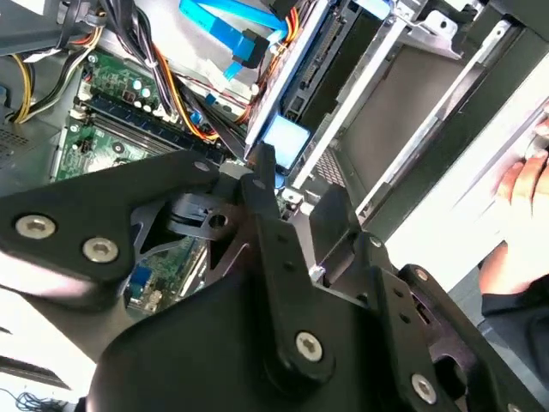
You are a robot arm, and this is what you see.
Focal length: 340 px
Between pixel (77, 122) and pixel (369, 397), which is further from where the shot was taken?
pixel (77, 122)

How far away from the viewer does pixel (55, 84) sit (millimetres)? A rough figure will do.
approx. 314 millimetres

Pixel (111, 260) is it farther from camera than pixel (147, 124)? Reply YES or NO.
NO

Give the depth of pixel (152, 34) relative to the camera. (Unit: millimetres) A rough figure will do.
approx. 307 millimetres

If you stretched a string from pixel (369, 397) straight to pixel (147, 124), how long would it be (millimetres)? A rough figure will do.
approx. 303 millimetres

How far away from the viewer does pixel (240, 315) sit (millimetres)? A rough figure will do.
approx. 72 millimetres

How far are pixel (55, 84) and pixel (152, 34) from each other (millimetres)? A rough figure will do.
approx. 103 millimetres

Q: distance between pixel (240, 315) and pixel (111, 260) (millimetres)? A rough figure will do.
approx. 28 millimetres

